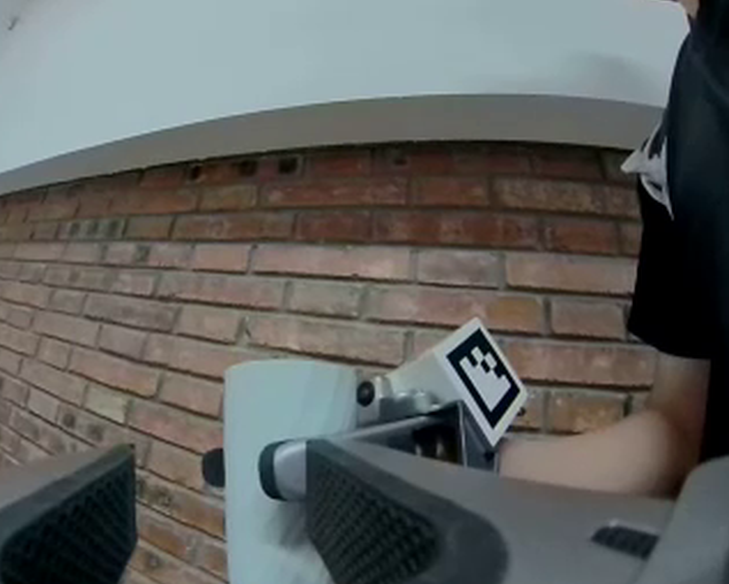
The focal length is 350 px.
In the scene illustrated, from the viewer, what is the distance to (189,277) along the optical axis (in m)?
0.53

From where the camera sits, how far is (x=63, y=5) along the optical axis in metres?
0.69

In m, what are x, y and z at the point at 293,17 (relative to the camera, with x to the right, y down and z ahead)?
(-0.082, -0.459, 0.488)

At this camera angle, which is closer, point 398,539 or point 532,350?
point 398,539

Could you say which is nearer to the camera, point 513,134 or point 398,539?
point 398,539

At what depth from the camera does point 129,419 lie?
46.8 cm

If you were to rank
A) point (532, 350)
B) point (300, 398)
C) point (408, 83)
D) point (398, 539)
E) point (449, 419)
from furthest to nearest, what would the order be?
point (532, 350)
point (408, 83)
point (449, 419)
point (300, 398)
point (398, 539)

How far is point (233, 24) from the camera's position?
0.50m

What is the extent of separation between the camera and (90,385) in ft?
1.59

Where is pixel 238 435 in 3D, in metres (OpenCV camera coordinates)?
(-0.061, 0.077, 0.166)

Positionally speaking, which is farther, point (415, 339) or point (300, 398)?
point (415, 339)

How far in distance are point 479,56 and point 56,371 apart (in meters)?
0.91

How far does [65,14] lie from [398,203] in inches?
49.80

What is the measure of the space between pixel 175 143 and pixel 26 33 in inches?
47.14

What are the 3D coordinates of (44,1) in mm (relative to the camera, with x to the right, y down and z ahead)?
(-1200, -1299, 767)

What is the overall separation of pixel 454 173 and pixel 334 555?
543 millimetres

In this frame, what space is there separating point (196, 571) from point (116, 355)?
39.2 centimetres

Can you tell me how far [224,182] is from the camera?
0.58 metres

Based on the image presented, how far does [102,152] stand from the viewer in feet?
1.59

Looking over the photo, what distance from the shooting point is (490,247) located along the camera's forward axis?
1.676ft

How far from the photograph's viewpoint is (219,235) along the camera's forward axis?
1.792 ft

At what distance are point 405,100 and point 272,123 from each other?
0.19 meters

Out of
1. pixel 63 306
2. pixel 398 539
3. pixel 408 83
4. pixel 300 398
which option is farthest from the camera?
pixel 63 306
